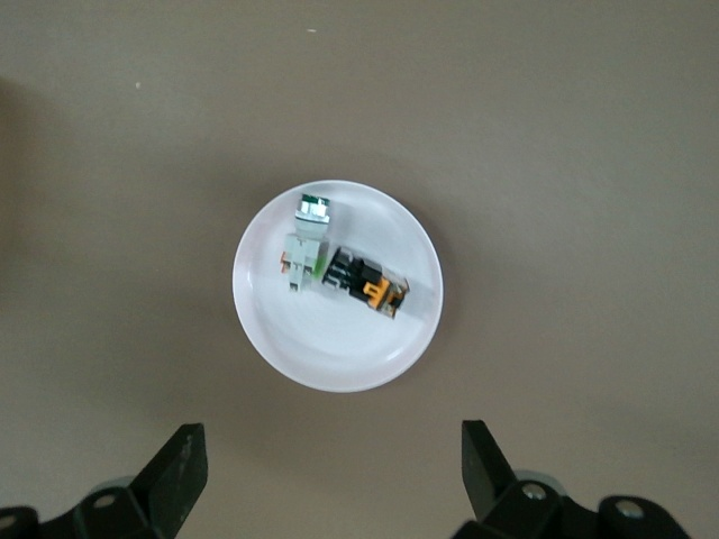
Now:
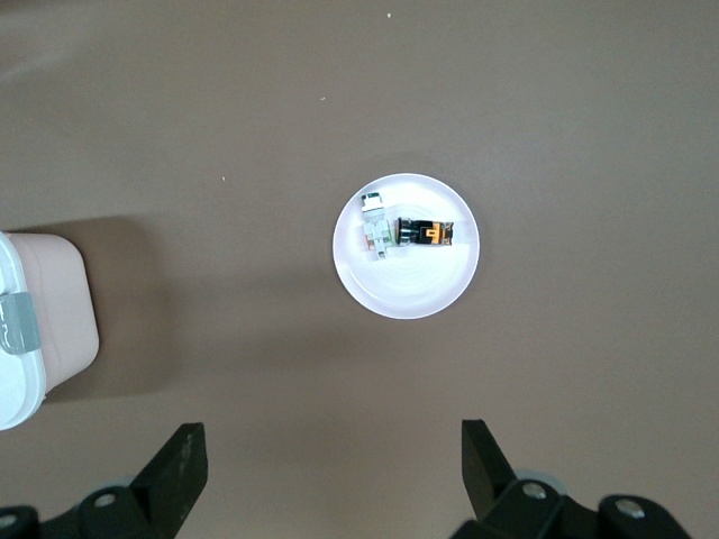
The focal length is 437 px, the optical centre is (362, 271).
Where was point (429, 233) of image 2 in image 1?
[369, 289]
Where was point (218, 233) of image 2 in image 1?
[104, 159]
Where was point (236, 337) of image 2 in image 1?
[84, 303]
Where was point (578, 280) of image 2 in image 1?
[545, 430]
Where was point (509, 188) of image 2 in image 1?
[511, 269]
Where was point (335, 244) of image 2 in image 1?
[243, 242]
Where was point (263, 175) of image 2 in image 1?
[187, 106]
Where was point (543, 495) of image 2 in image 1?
on the gripper
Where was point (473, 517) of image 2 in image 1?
on the gripper
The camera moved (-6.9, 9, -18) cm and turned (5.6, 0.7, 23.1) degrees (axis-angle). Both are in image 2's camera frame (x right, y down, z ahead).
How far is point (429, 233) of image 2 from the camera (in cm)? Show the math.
Same point in image 1: (369, 289)
Lens distortion: small
With the camera's turn undone = (369, 289) rotated by (-5.6, -0.7, -23.1) degrees = (379, 328)
Disparity in y = 328 - 233 = 95 px
Pixels from centre = 328 - 271 = 57 px
Depth = (focal length * move down - pixels from centre * move ahead) / disparity = (437 * 9 - 57 * (-18)) / 95 = (3933 - (-1026)) / 95 = 4959 / 95 = 52.2 cm
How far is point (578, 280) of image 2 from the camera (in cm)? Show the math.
Same point in image 1: (545, 430)
Lens distortion: small
With the camera's turn undone = (545, 430) rotated by (-5.6, -0.7, -23.1) degrees = (602, 391)
Disparity in y = 391 - 280 = 111 px
Pixels from centre = 391 - 271 = 120 px
Depth = (focal length * move down - pixels from centre * move ahead) / disparity = (437 * 9 - 120 * (-18)) / 111 = (3933 - (-2160)) / 111 = 6093 / 111 = 54.9 cm
